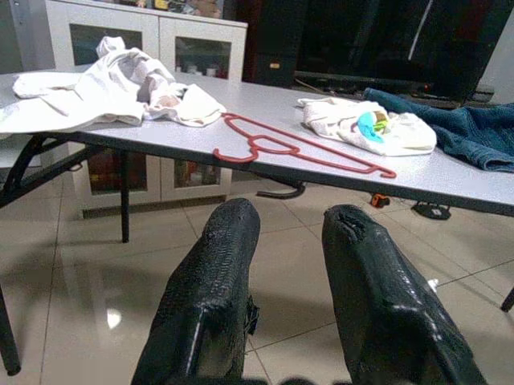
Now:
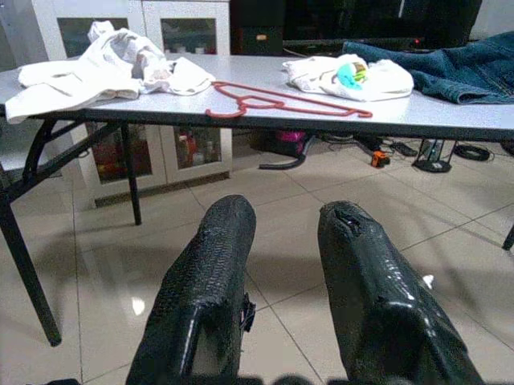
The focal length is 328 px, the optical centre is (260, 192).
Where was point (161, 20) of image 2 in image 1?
[176, 37]
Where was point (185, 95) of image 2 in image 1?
[193, 127]
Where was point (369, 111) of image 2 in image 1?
[391, 170]
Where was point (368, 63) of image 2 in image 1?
[388, 113]
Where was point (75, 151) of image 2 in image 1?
[69, 162]
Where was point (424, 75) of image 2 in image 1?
[447, 133]
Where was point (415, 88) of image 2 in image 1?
[437, 146]
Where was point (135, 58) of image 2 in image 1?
[143, 80]
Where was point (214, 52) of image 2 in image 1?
[226, 76]
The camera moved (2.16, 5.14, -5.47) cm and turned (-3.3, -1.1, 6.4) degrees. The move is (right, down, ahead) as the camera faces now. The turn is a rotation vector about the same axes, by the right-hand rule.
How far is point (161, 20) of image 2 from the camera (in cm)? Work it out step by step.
Match in image 1: (176, 37)
Lens distortion: small
Corrected for the turn = (176, 37) rotated by (3.3, 1.1, -6.4) degrees = (162, 25)
Parallax in y = 25 - 20 = 5 px, too small to triangulate
Depth ~ 139.5 cm
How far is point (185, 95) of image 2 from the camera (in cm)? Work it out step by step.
Match in image 1: (193, 127)
Lens distortion: small
Corrected for the turn = (193, 127) rotated by (3.3, 1.1, -6.4) degrees = (191, 115)
Parallax in y = 115 - 95 = 20 px
Pixels from centre = 115 - 192 = -77 px
Depth = (focal length * move down - pixels from centre * move ahead) / parallax = (328 * 5.14 - (-77) * (-5.47)) / 20 = (1685.92 - 421.19) / 20 = 1264.73 / 20 = 63.2 cm
